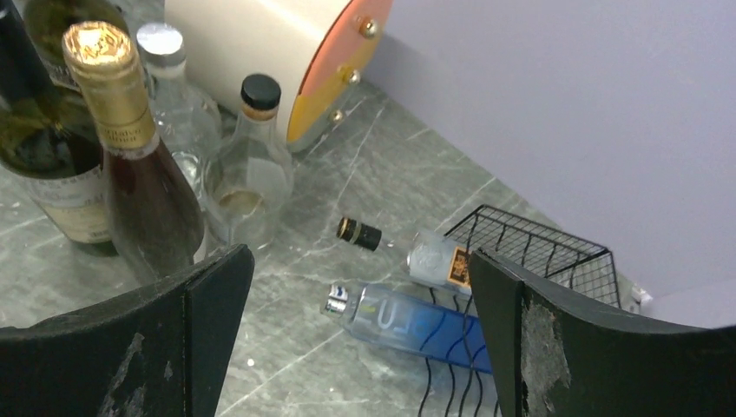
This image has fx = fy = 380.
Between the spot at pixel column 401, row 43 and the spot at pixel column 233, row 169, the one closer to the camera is the spot at pixel column 233, row 169.
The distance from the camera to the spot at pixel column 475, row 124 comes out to 64 centimeters.
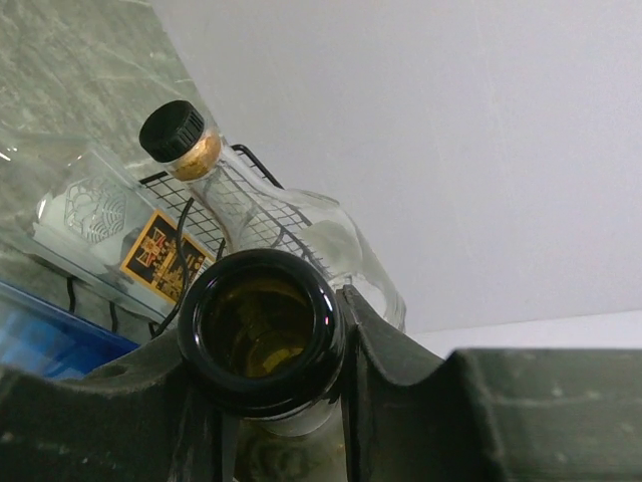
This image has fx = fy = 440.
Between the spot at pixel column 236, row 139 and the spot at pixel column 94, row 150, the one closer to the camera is the spot at pixel column 94, row 150.
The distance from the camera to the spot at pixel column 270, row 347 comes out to 12 centimeters.
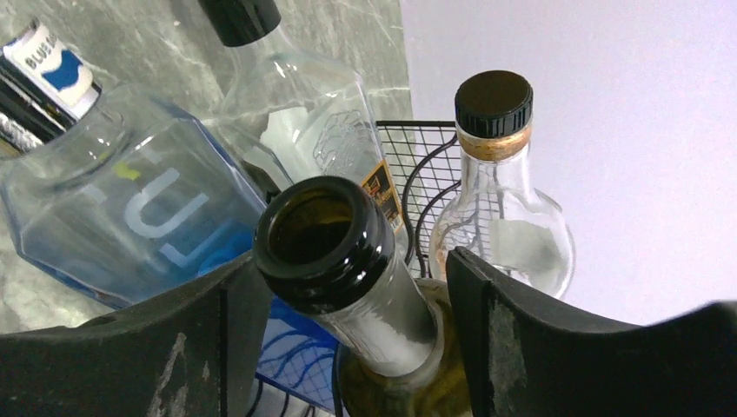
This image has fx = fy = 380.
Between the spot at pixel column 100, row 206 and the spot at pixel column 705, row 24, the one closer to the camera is the spot at pixel column 100, row 206.
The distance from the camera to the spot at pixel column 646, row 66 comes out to 36 centimeters.
